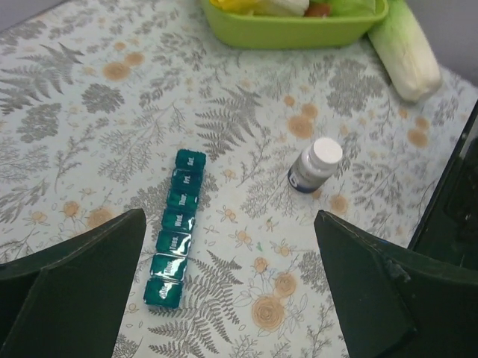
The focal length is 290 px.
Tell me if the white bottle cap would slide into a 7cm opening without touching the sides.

Yes.

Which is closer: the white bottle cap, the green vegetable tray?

The white bottle cap is the nearer one.

